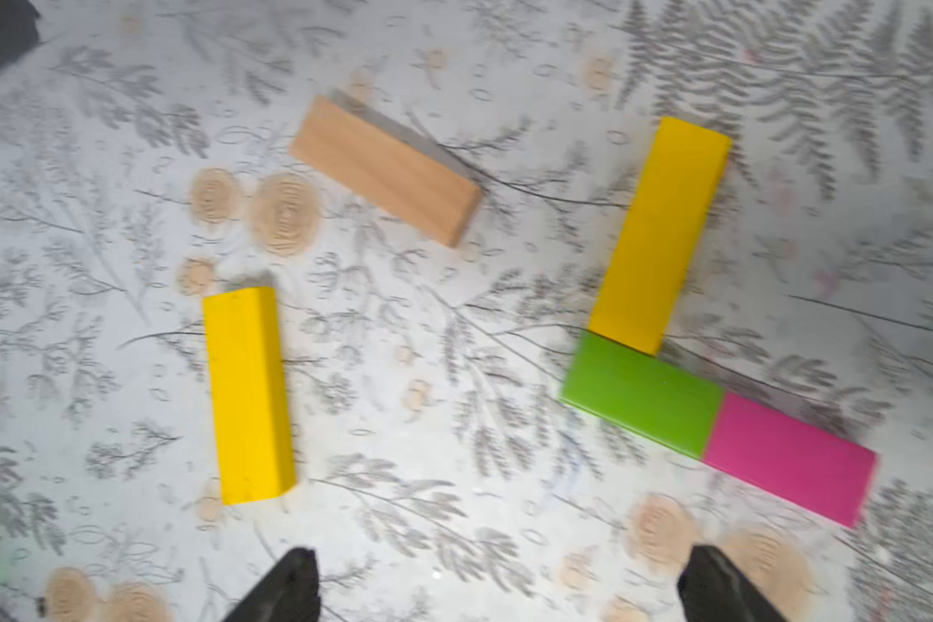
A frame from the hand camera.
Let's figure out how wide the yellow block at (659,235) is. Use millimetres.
31 millimetres, roughly.

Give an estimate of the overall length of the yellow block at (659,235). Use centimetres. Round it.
I'd put the yellow block at (659,235) at 9 centimetres.

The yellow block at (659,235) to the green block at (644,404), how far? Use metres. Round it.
Estimated: 0.06 metres.

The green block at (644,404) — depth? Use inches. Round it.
It's 8 inches away.

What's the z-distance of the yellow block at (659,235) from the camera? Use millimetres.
Roughly 212 millimetres from the viewpoint.

